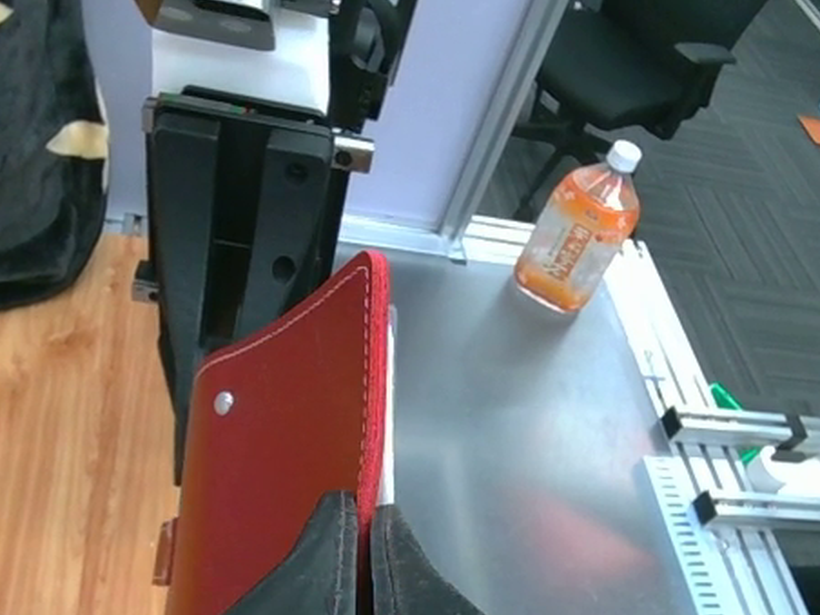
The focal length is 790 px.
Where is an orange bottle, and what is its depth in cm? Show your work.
Pixel: (590, 216)
Edge pixels: (542, 301), (631, 143)
Span in the image = sqrt((631 - 542)^2 + (301 - 143)^2) = 181 px
True span ≈ 20.0 cm
Distance from the camera = focal length * true span / span in the image = 790 * 20.0 / 181 = 87.3 cm
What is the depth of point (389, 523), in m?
0.125
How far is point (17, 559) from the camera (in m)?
0.597
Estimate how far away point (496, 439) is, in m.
0.797
